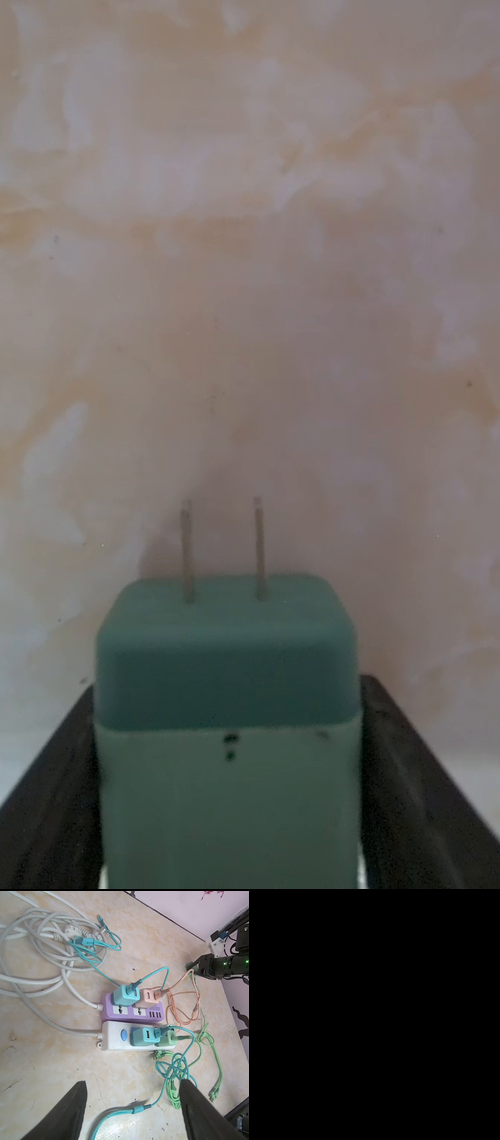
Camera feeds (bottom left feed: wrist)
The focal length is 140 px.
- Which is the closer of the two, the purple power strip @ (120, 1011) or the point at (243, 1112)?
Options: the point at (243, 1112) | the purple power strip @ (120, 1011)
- the purple power strip @ (120, 1011)
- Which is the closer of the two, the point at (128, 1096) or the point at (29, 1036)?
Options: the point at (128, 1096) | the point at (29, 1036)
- the point at (29, 1036)
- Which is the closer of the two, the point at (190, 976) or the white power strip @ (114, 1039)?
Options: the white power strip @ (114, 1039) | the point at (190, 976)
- the white power strip @ (114, 1039)
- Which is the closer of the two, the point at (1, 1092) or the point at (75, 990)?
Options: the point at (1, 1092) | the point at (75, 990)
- the point at (1, 1092)
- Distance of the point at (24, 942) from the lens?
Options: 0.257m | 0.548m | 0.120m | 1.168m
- 0.257m
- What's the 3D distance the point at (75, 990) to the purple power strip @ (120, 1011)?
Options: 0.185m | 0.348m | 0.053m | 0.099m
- 0.099m
